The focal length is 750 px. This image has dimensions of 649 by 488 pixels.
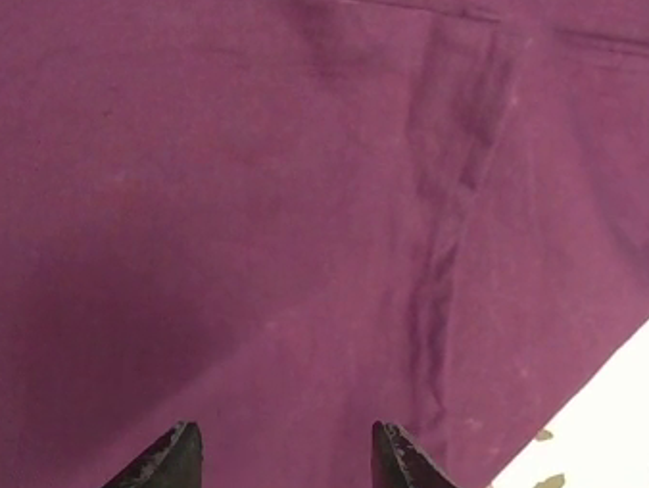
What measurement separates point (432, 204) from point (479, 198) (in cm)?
1.4

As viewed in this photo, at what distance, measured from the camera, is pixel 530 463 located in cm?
30.6

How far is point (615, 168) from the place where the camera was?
25.7 centimetres

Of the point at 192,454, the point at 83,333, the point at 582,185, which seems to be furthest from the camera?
the point at 582,185

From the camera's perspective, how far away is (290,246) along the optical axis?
168 mm

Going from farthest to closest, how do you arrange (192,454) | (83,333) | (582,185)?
1. (582,185)
2. (83,333)
3. (192,454)

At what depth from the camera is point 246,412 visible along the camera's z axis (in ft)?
0.562

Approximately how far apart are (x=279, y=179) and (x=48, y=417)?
6.9 centimetres

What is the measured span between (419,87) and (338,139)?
2.4 centimetres

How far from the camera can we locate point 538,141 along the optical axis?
0.645 ft

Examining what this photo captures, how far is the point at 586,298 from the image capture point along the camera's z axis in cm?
22.1

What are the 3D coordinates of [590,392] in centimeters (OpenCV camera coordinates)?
(11.3, 6.3, 31.3)

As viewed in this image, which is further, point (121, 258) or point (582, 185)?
point (582, 185)

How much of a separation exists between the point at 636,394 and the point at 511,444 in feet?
0.451

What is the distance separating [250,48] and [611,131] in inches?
6.05

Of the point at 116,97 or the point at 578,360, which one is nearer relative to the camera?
the point at 116,97

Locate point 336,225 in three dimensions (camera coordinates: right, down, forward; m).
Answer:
(0.003, -0.004, 0.173)

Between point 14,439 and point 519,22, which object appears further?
point 519,22

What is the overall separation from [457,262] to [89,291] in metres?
0.093

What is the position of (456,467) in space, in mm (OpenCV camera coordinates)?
(38, 64, 209)

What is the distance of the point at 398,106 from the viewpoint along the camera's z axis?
17.5cm

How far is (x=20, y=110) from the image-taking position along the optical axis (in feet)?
0.453

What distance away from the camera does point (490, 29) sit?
0.589 ft
